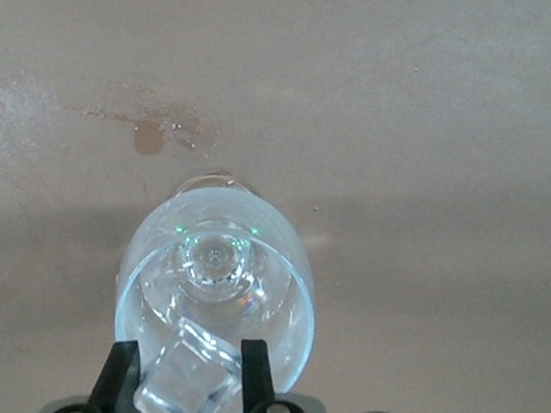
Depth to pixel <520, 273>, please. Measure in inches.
15.3
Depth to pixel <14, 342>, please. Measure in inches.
14.2
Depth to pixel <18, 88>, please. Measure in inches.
13.4
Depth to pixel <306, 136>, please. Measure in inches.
14.3
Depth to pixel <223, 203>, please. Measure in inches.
8.7
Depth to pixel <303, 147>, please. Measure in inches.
14.3
